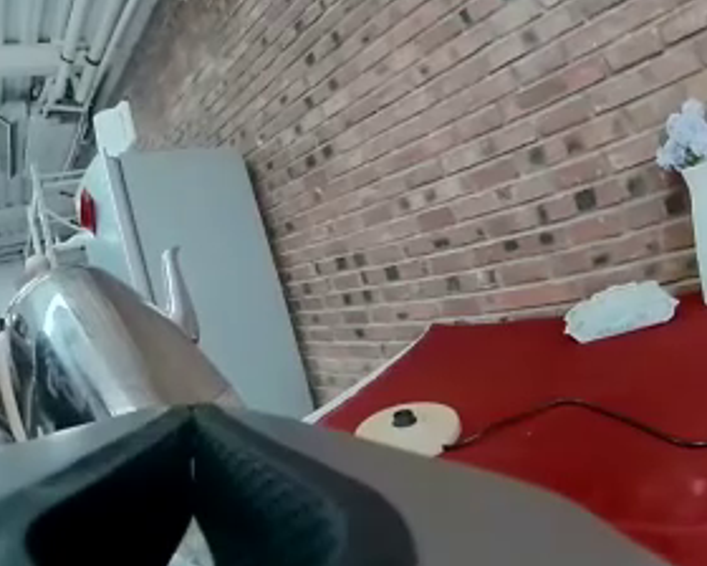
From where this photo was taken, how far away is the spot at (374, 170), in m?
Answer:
Approximately 1.119m.
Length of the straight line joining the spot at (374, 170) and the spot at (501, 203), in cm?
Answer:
Approximately 36.2cm.
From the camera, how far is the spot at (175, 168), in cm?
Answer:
Approximately 113.2cm.
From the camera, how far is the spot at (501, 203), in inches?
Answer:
Approximately 37.2in.
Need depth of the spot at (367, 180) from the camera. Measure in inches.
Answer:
Approximately 45.1in.
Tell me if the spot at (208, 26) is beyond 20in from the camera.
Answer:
Yes.
